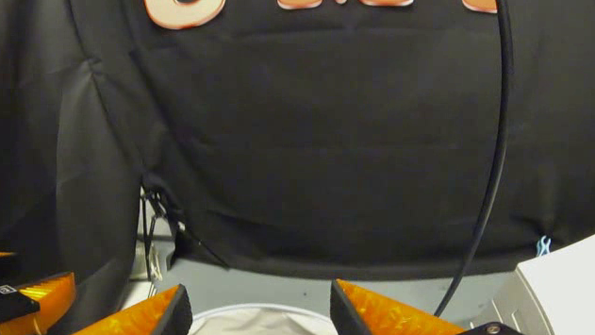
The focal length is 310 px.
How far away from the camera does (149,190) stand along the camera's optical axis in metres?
0.997

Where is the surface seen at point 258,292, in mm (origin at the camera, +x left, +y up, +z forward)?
(142, -583, 1138)

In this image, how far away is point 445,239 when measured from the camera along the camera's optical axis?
949 millimetres

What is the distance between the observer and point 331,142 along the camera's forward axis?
0.840 meters

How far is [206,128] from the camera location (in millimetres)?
885

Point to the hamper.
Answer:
(260, 321)

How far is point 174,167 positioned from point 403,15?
2.946 feet

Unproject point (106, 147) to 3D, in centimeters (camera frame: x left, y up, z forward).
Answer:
(64.3, 6.8, 86.9)

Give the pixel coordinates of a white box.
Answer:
(586,296)

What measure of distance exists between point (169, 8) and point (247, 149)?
546 millimetres

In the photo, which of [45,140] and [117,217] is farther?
[117,217]

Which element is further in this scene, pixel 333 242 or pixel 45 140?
pixel 333 242

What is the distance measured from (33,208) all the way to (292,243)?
0.954 metres

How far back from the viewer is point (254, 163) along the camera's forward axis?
919 millimetres

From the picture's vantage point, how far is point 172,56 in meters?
0.788

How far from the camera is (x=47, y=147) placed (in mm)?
716

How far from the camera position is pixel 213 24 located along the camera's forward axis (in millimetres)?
723

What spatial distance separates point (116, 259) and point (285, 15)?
3.799 feet
